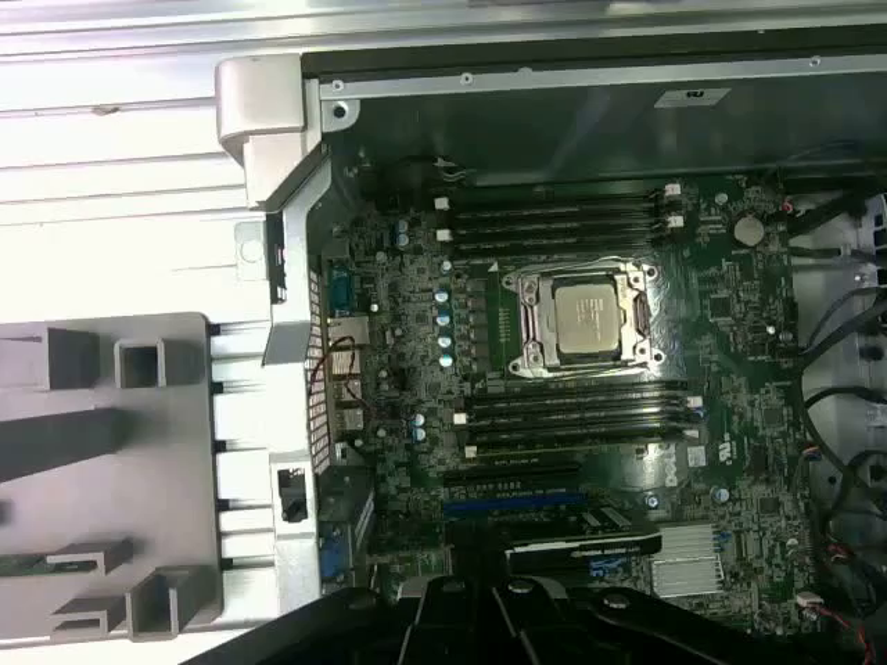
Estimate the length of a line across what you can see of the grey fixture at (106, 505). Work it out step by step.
Actual size ≈ 20.1 cm
Opposite edges: (99, 317), (112, 632)
Size in the image = √((112 - 99)² + (632 - 317)²) = 315 px
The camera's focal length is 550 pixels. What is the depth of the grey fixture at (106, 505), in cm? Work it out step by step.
Distance from the camera = focal length × actual size / size in the image = 550 × 20.1 / 315 = 35.1 cm
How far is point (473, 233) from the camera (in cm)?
35.8
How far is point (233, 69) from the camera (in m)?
0.211
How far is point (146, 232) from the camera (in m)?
0.375
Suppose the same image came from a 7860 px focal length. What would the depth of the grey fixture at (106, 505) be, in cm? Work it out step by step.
Distance from the camera = focal length × actual size / size in the image = 7860 × 20.1 / 315 = 501.5 cm
